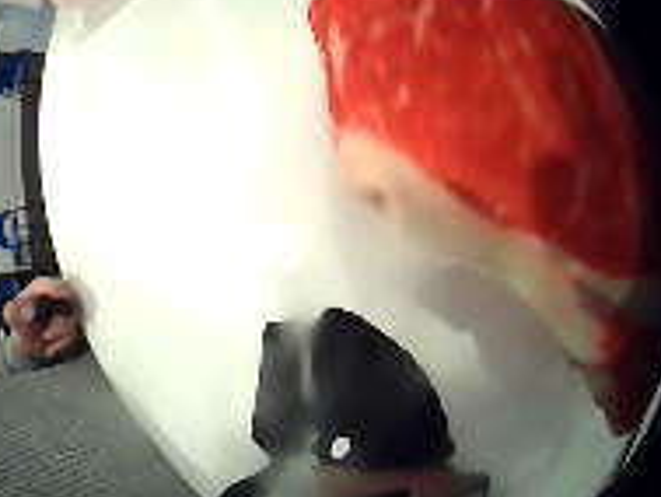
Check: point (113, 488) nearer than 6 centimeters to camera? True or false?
False

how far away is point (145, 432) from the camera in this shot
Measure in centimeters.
16.6 centimeters

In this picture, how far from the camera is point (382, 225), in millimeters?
95 millimeters

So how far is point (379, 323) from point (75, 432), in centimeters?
24.8 centimeters

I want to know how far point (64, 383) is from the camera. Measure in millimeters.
161 millimeters

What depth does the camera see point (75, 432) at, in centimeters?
12.2 centimeters

